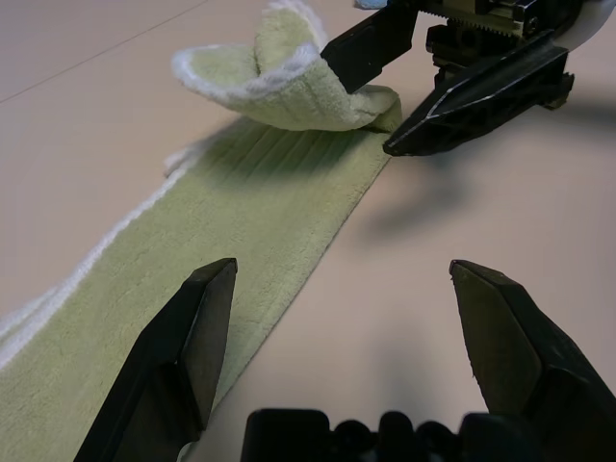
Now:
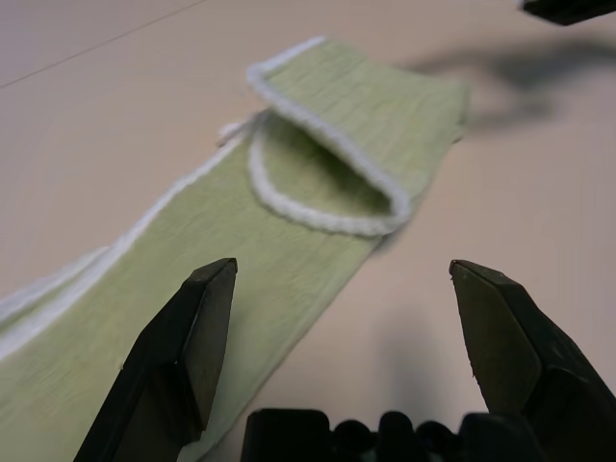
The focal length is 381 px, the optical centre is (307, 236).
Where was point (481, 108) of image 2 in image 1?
hidden
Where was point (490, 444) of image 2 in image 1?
on the gripper
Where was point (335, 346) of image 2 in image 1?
[295, 354]
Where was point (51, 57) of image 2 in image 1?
out of view
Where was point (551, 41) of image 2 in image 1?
hidden
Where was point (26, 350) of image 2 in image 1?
out of view
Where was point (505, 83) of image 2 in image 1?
hidden
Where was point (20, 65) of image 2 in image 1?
out of view
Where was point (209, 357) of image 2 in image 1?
on the gripper
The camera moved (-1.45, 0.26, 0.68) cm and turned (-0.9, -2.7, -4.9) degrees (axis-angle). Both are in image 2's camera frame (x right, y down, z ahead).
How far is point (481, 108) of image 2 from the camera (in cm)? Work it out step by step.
Match in image 1: hidden, so can't triangulate
Depth ~ 27.9 cm
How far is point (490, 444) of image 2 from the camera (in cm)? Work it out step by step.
Match in image 1: it moves with the camera, so can't triangulate
Depth ~ 5.7 cm
